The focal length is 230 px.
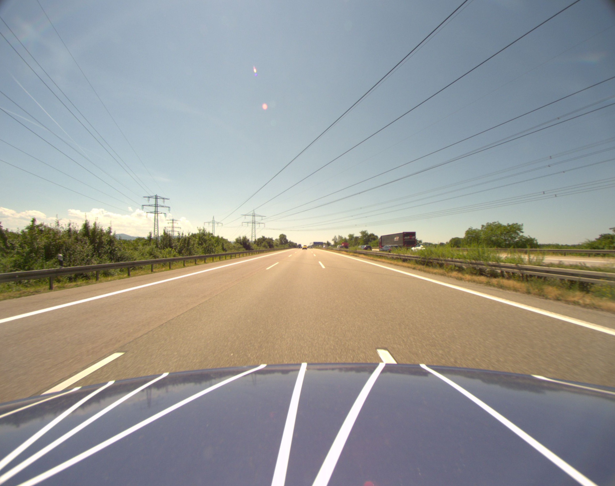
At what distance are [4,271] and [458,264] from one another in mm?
21257

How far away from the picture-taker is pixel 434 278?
1051 cm

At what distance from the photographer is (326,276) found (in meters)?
11.8

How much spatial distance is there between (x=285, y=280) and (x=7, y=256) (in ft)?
51.2

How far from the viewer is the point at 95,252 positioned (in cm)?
1557

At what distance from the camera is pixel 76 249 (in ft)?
45.9

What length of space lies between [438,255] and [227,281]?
1130 centimetres

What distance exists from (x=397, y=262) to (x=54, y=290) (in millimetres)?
19439

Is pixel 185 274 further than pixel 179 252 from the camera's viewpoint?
No

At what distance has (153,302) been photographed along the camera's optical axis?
6.89 metres

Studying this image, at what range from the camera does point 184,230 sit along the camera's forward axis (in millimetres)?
27400

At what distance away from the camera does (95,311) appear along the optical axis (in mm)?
6035

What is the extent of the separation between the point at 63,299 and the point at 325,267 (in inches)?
506

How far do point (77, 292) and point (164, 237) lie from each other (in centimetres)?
1786

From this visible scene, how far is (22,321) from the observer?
5535 mm

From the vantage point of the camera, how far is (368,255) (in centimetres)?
2763

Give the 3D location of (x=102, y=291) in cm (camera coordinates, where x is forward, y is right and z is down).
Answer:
(903, -815, 192)

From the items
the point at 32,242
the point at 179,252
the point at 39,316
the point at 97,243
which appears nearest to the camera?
the point at 39,316

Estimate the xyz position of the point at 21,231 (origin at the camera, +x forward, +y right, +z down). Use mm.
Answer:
(13783, -17319, -679)

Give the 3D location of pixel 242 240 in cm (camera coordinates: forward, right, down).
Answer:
(5478, -1554, -67)

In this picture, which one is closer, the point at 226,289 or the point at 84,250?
the point at 226,289

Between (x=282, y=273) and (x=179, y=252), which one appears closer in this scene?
(x=282, y=273)

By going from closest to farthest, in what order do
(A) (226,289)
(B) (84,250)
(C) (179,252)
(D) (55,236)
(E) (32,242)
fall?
1. (A) (226,289)
2. (E) (32,242)
3. (D) (55,236)
4. (B) (84,250)
5. (C) (179,252)
